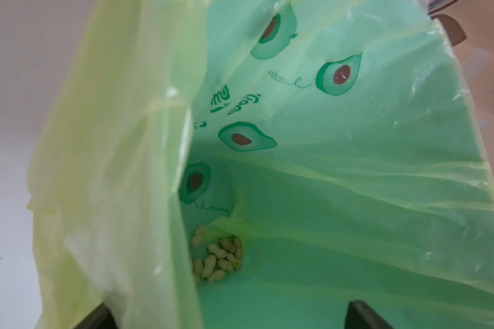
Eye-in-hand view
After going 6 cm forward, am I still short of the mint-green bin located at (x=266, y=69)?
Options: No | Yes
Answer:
Yes
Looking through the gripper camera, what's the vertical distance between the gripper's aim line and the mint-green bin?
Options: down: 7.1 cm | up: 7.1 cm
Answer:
up: 7.1 cm
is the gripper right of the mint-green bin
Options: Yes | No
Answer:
No
